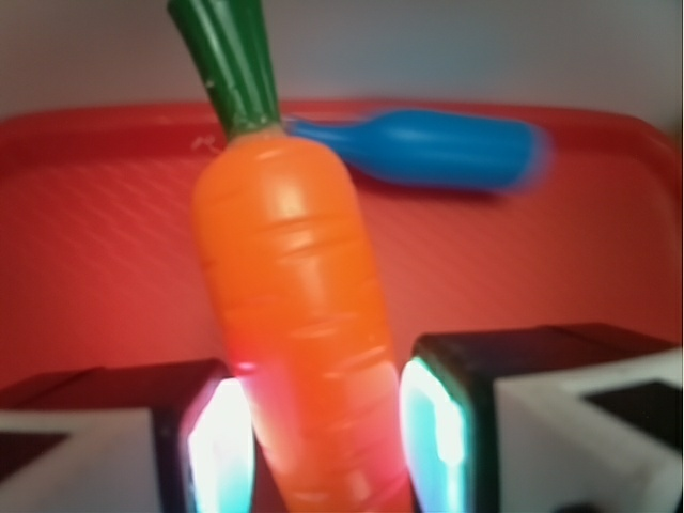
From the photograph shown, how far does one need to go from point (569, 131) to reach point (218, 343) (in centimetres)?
21.1

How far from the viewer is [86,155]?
0.500ft

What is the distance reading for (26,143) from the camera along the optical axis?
14.5cm

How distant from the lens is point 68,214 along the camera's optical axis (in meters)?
0.15

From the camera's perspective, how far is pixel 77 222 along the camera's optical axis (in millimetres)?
147

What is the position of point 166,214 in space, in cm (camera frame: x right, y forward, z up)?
(-7.0, 15.3, 2.1)

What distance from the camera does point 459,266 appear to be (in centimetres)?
16.4

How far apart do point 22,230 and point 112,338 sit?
0.06 m

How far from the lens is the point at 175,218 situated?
0.502 feet

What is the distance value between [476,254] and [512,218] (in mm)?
30

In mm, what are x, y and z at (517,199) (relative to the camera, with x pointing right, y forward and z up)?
(98, 176, 32)

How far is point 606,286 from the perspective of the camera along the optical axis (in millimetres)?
173

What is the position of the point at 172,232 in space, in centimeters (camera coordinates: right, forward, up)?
(-6.6, 15.1, 1.3)

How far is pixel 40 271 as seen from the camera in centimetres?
14.0

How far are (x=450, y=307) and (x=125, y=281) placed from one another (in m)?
0.14

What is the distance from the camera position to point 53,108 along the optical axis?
5.87 inches

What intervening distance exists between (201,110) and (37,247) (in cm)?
9.2

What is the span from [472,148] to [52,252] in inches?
7.31
